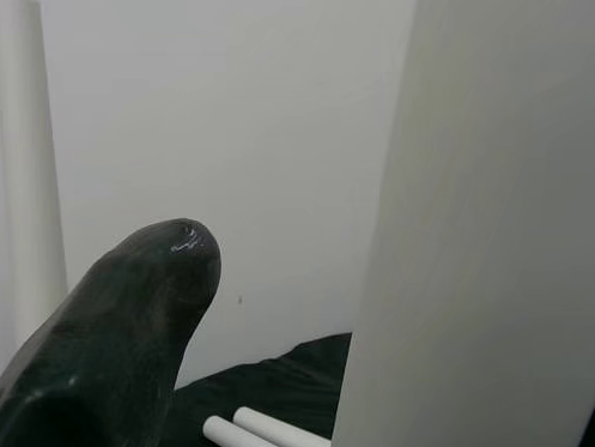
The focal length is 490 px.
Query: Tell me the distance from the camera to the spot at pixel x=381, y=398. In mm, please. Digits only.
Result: 74
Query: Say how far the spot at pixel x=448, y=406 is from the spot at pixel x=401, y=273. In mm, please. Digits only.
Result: 19
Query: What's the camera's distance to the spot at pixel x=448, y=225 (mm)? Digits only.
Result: 63
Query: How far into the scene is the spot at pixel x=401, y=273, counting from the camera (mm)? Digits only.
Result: 67
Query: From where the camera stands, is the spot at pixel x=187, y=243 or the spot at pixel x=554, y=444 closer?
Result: spot at pixel x=554, y=444
